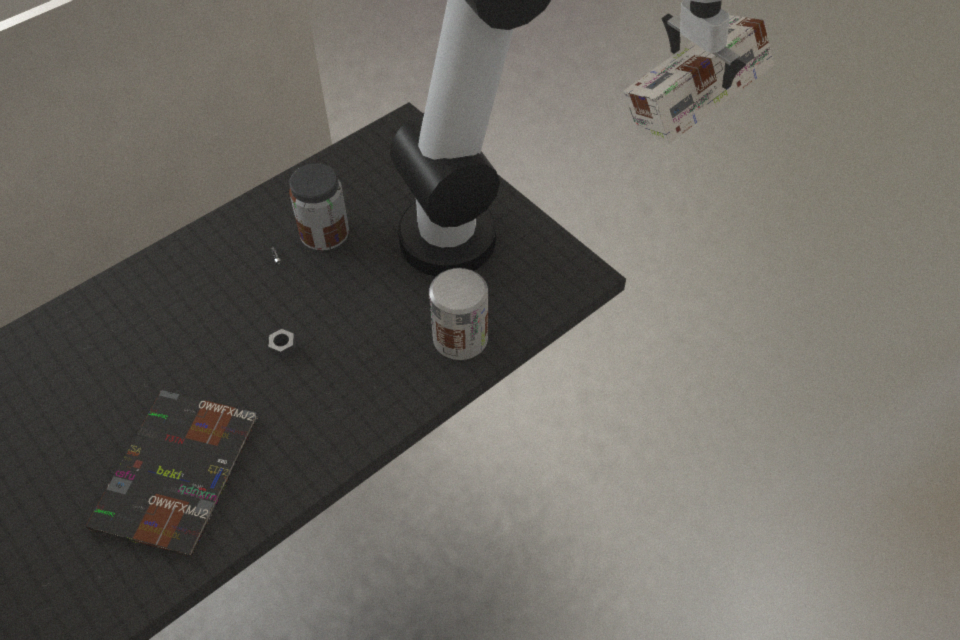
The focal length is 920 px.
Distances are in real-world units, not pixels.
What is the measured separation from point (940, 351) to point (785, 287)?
14.42 inches

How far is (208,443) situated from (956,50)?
2.550 meters

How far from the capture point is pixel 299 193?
4.119 feet

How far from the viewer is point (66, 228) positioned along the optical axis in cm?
162.1

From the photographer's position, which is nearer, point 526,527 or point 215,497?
point 215,497

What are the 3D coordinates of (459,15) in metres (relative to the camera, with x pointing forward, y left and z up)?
(1.038, 0.023, 0.342)

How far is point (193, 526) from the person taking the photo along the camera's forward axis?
1.080m

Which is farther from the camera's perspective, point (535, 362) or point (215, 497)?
point (535, 362)

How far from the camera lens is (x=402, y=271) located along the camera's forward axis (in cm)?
132.0

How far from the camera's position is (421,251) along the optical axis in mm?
1296

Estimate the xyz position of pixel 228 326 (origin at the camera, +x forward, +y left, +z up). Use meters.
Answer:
(1.263, 0.344, -0.009)

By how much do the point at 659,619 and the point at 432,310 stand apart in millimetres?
903

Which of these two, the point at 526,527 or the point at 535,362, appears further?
the point at 535,362

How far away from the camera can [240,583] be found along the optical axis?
178.5 cm

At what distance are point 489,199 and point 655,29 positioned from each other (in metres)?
1.806

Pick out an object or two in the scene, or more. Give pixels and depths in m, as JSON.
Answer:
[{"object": "box", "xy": [696, 82], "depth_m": 1.304}, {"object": "can", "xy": [459, 313], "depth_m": 1.141}]

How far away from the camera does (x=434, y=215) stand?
1.203 meters

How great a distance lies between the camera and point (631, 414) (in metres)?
2.004
